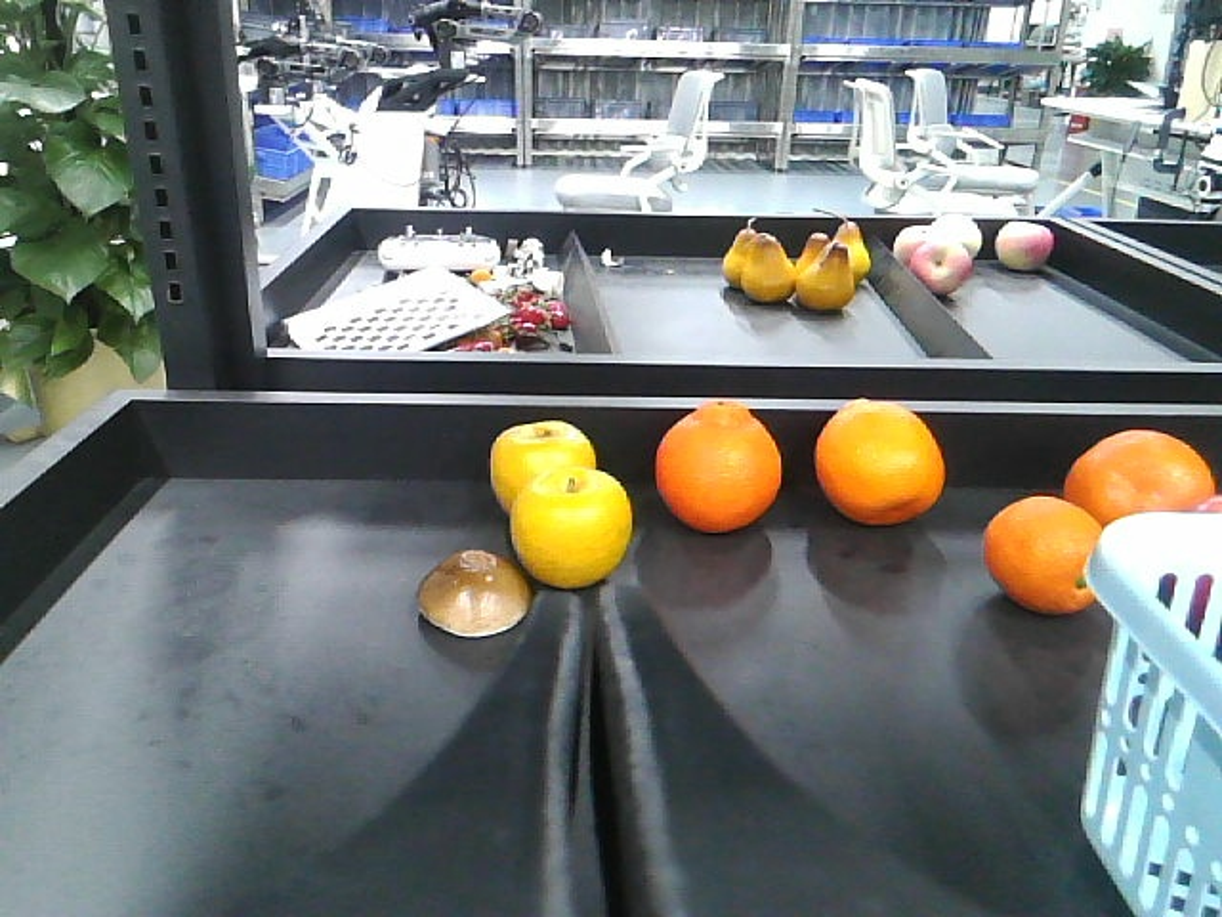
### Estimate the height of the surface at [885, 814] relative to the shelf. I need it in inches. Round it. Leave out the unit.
0

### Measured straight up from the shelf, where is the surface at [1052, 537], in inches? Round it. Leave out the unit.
2

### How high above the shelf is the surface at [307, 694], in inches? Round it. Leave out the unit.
0

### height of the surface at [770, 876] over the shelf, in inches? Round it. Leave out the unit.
12

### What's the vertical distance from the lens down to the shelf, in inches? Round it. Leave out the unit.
14

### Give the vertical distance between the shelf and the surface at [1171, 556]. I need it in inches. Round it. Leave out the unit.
5

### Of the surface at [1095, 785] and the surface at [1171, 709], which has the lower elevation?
surface at [1095, 785]

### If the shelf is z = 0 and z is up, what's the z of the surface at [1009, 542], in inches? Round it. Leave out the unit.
2

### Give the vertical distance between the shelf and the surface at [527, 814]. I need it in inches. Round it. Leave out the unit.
11

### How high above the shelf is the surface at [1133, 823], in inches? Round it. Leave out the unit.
2

